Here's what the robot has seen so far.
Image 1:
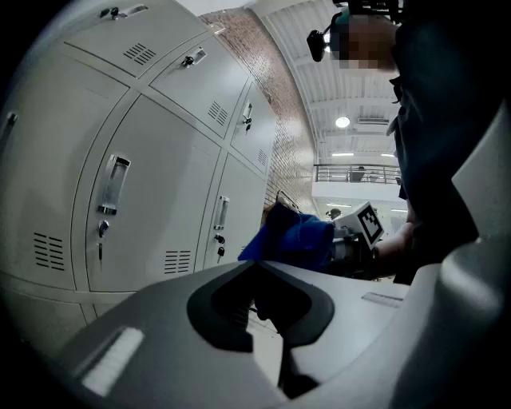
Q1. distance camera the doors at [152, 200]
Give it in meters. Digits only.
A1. 0.21

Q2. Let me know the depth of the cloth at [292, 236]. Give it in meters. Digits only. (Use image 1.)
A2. 0.13

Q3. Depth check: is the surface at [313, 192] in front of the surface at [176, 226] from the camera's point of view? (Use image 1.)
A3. no

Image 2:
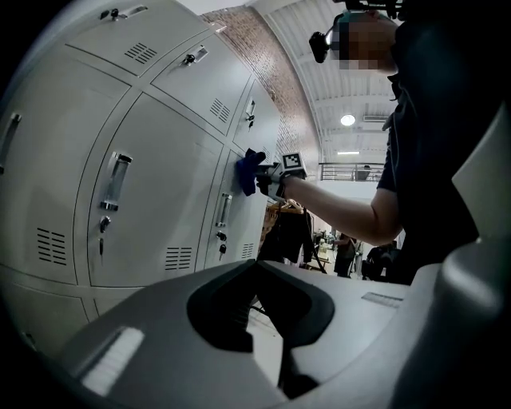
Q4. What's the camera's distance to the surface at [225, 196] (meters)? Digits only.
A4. 0.38

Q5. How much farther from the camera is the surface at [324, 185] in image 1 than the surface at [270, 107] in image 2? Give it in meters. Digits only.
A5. 3.70

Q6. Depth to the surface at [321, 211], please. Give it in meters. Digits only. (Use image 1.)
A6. 4.91

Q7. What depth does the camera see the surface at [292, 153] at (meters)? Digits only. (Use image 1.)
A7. 2.34

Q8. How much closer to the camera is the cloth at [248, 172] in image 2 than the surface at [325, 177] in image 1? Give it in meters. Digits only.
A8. 3.99

